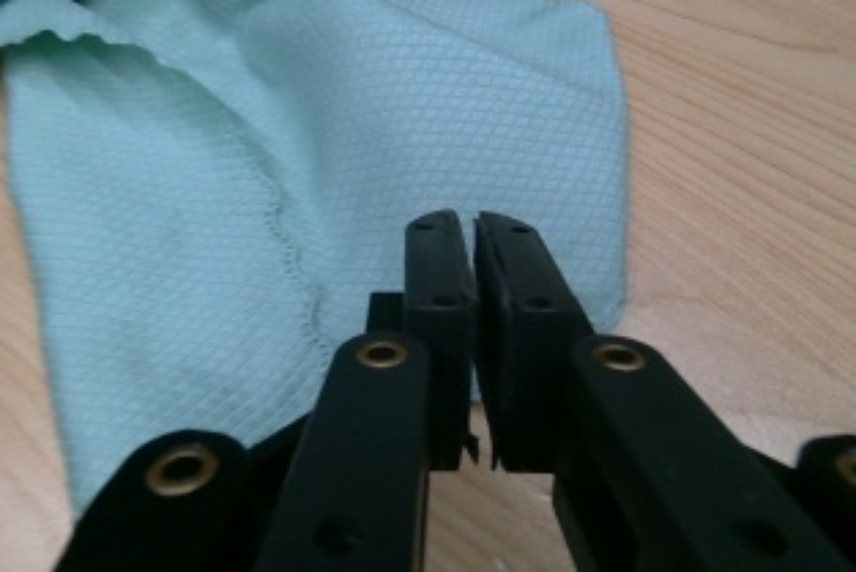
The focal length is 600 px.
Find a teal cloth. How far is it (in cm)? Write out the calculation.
Position in the image: (288, 86)
Opposite edges: (18, 204), (592, 7)
Apparent span = √((592 − 18)² + (204 − 7)²) = 607 px
Actual span ≈ 16.5 cm
Depth = focal length × actual span / apparent span = 600 × 16.5 / 607 = 16.3 cm
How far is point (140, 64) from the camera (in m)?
0.169
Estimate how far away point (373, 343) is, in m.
0.073
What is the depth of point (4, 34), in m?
0.168
